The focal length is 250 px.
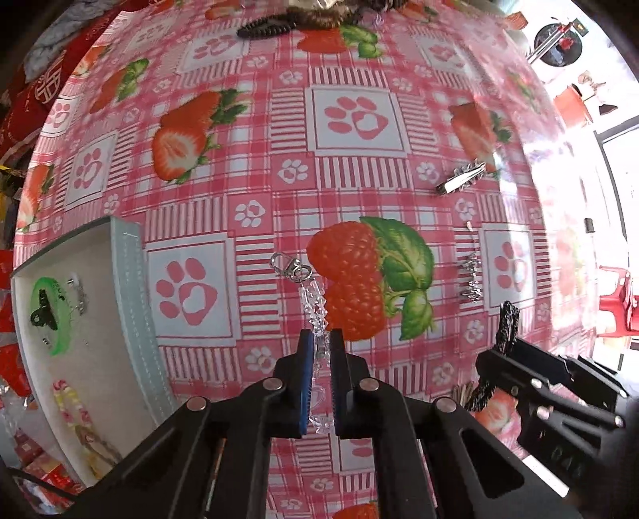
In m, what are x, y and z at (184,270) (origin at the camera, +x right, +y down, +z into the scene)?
(-0.093, -0.001, 0.148)

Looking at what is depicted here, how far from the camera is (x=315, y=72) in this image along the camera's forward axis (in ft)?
0.526

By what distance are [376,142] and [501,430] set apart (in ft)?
0.963

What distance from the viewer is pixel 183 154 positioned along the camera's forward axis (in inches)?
5.93

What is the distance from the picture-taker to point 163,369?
143 millimetres

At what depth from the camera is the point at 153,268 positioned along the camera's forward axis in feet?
0.481

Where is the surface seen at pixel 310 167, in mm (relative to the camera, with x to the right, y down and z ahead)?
(-8, -71, 157)

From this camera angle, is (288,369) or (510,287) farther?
(510,287)

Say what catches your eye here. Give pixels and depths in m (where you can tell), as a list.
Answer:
- clear bead chain (315, 311)
- strawberry tablecloth (359, 179): 0.159 m
- pastel bead bracelet (72, 403)

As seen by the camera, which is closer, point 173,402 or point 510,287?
point 173,402

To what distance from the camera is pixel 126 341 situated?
0.109m

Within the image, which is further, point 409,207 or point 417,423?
point 409,207

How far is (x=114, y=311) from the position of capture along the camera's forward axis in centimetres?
13.7

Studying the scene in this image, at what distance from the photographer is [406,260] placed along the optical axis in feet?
0.522

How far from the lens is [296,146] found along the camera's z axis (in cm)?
15.7

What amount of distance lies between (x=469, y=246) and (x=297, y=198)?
132 mm

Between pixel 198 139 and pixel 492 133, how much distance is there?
266mm

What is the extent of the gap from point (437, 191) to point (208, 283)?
174 millimetres
